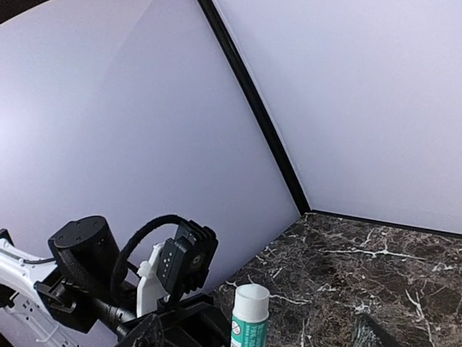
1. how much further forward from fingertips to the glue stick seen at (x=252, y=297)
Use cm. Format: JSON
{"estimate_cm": 5.6}
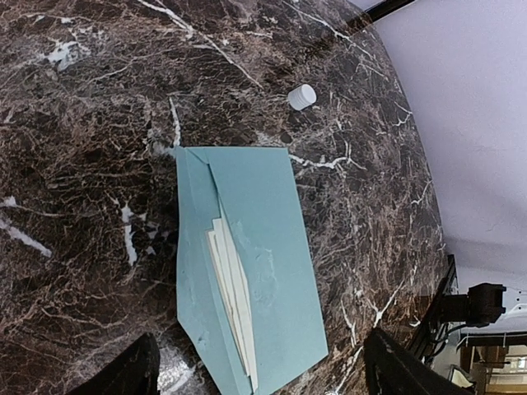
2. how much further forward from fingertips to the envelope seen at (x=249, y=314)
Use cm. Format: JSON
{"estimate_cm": 9.3}
